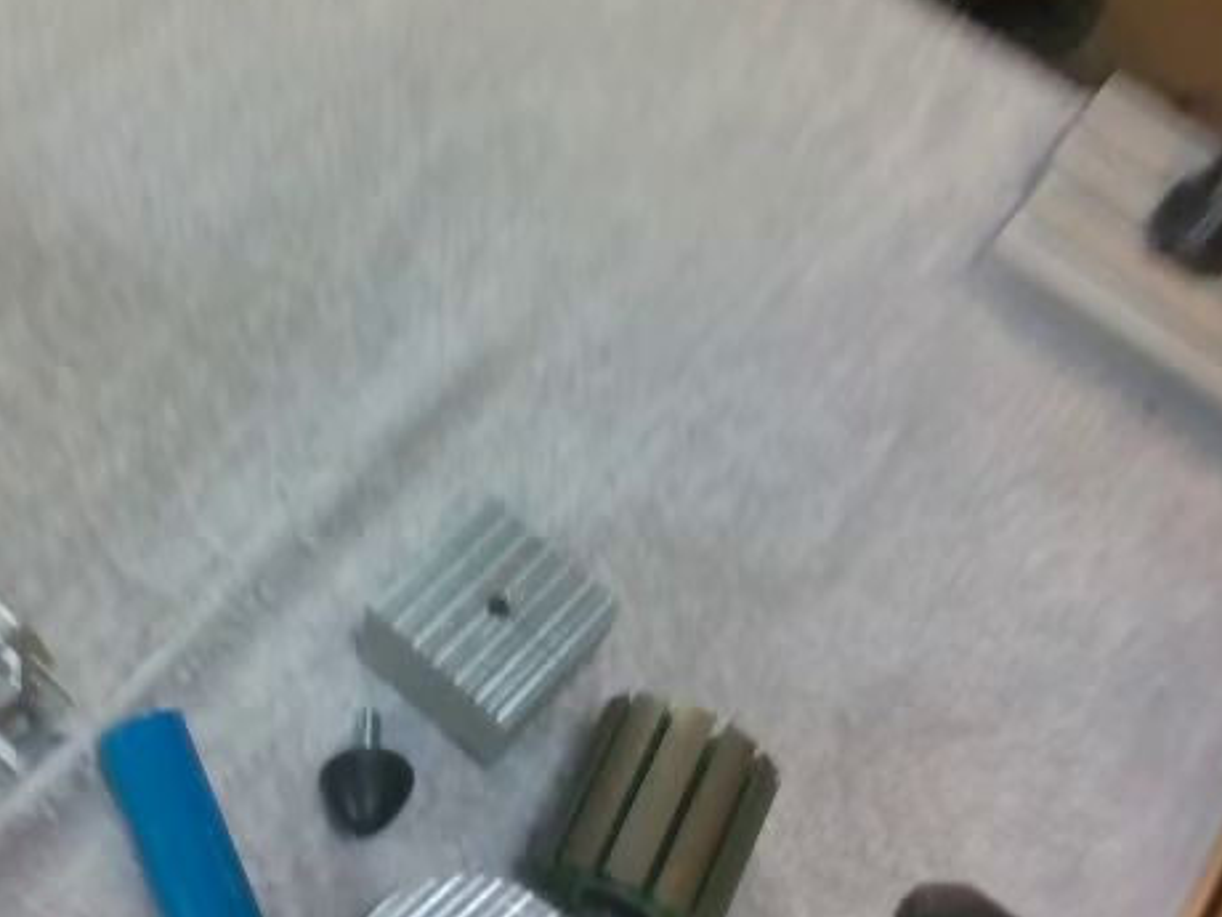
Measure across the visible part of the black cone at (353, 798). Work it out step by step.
Physical span ≈ 1.9 cm
Endpoints: (333, 828), (388, 750)
Span in pixels = √((388 - 333)² + (828 - 750)²) = 95 px
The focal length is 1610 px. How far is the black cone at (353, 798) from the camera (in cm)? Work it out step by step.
Distance = focal length · physical span / span in pixels = 1610 · 1.9 / 95 = 32.2 cm
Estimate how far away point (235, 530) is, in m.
0.358
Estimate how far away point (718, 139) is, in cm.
43.5
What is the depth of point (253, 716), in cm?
34.2
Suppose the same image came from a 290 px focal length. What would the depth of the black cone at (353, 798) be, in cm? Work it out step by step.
Distance = focal length · physical span / span in pixels = 290 · 1.9 / 95 = 5.8 cm
